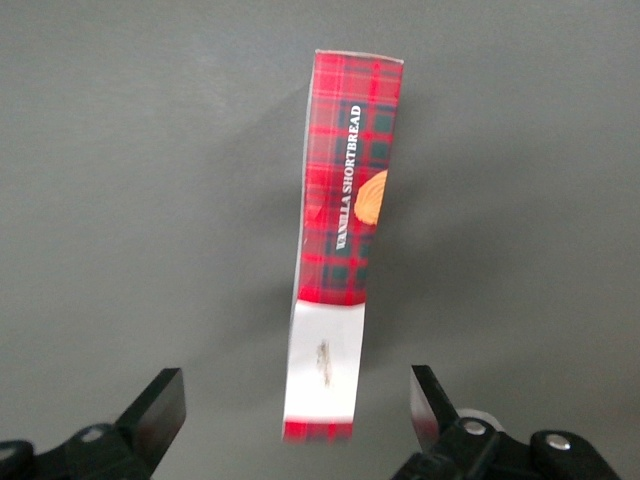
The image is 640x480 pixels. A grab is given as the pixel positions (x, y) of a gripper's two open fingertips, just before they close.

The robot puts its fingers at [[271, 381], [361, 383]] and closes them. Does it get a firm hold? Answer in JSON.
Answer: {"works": false, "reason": "off_balance"}

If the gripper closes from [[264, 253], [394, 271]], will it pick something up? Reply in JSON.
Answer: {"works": true}

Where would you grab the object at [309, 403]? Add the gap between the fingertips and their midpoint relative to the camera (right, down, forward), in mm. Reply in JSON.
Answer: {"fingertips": [[280, 254], [379, 262]], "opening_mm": 58, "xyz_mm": [4, 8, 225]}

